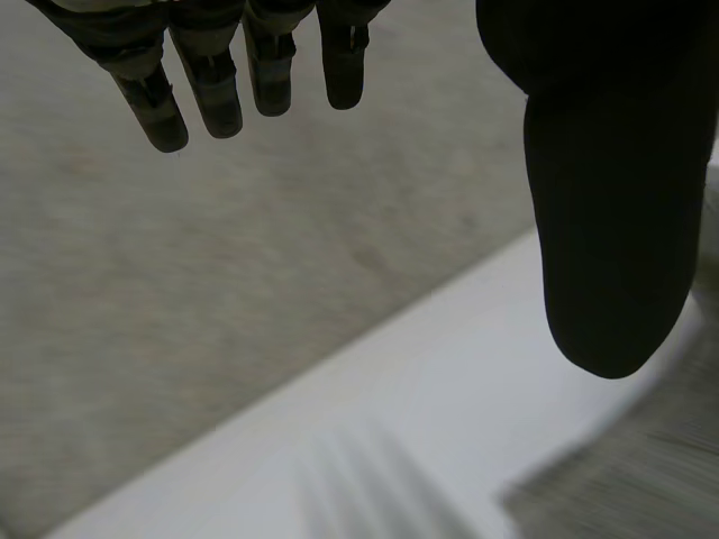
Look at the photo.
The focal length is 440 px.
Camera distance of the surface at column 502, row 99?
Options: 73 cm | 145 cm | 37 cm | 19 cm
73 cm
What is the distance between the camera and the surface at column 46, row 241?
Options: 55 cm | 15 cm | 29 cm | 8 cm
55 cm
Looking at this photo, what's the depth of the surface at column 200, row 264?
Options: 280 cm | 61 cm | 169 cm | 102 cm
61 cm
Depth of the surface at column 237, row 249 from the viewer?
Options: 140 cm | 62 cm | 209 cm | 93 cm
62 cm
